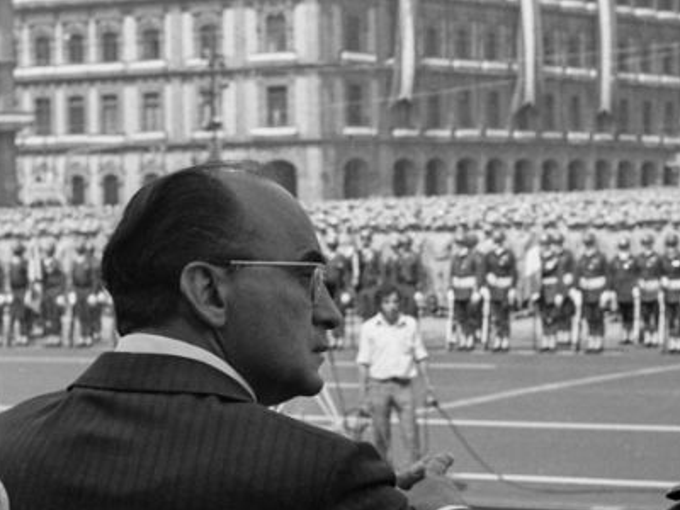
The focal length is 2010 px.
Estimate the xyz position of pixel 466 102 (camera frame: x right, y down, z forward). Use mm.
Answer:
(4946, -5942, 78315)

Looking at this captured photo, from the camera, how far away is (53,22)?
79770 millimetres

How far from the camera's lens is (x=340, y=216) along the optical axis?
45669mm

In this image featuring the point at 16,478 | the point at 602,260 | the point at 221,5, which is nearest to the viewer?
the point at 16,478

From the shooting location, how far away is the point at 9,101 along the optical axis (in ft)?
245

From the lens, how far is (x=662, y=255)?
25.2 metres

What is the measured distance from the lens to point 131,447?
8.60ft

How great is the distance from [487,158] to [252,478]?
76.2 m

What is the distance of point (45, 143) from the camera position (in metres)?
78.4

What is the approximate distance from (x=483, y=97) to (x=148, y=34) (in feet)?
43.6

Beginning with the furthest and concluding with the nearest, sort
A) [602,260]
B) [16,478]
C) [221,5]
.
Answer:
[221,5], [602,260], [16,478]

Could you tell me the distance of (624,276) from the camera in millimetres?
25515

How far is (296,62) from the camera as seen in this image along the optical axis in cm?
7335

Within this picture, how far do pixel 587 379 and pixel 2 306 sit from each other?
488 inches

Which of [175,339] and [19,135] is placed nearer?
[175,339]

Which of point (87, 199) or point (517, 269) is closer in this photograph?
point (517, 269)

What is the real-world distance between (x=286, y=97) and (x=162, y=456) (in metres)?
72.3

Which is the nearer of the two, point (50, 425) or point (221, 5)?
point (50, 425)

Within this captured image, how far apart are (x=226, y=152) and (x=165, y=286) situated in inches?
2849

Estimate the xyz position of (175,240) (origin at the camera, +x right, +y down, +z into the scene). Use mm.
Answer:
(-236, -21, 2905)

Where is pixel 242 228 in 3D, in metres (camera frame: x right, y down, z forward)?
(-0.14, -0.04, 2.89)

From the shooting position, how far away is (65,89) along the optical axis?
78827 millimetres

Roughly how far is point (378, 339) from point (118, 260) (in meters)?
9.96
